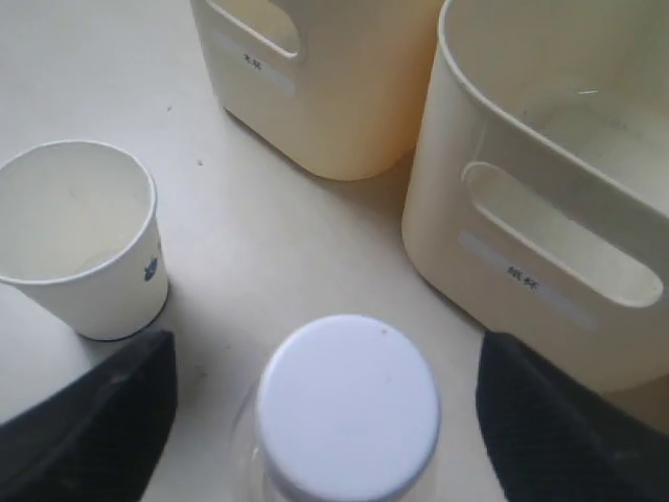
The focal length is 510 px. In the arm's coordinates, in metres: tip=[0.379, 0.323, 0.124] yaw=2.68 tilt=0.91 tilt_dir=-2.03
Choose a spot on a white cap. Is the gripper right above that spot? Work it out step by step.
White cap: at (347, 409)
Going straight down, the gripper lands at: (330, 366)
Gap right in the picture ~ 0.003 m
Gap up in the picture ~ -0.012 m
Picture right, in the arm's axes = (cos(yaw), sin(yaw)) = (cos(2.68), sin(2.68)) = (-0.895, 0.445)
Picture up, in the arm's axes = (-sin(yaw), cos(yaw)) = (-0.445, -0.895)
Move = gap right * picture right + gap up * picture up = 0.003 * (-0.895, 0.445) + (-0.012) * (-0.445, -0.895) = (0.003, 0.012) m
Target = tip + move = (0.379, 0.323) + (0.003, 0.012) = (0.382, 0.335) m
Distance to move = sqrt(0.003**2 + 0.012**2) = 0.012 m
Lined up (within 0.02 m)? 0.012 < 0.02, so yes
